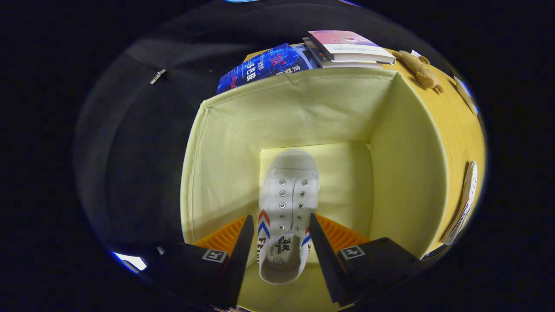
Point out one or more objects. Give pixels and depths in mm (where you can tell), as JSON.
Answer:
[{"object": "brown plush toy", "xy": [418, 67]}, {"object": "blue book", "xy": [264, 65], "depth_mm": 282}, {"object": "yellow table", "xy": [455, 125]}, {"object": "white canvas shoe", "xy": [288, 195]}]

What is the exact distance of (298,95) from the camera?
0.382 feet

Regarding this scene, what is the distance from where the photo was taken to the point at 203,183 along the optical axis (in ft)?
0.420

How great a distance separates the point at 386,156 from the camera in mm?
147

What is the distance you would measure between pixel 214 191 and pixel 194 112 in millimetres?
663

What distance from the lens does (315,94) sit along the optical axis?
11.4 cm

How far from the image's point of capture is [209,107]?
0.417 ft

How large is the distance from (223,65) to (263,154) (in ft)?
2.306

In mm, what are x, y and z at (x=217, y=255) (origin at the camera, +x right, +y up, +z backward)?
(-40, -65, -61)

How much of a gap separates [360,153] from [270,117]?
0.168 m

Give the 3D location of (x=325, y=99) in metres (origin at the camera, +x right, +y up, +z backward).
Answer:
(0.041, 0.068, -0.119)

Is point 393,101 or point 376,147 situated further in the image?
point 376,147

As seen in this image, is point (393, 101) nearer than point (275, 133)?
Yes

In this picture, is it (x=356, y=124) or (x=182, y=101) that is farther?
(x=182, y=101)

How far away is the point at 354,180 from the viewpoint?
217 mm

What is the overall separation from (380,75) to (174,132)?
0.735 metres

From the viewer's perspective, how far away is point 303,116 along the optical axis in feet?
0.503

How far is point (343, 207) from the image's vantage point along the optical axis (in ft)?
0.710
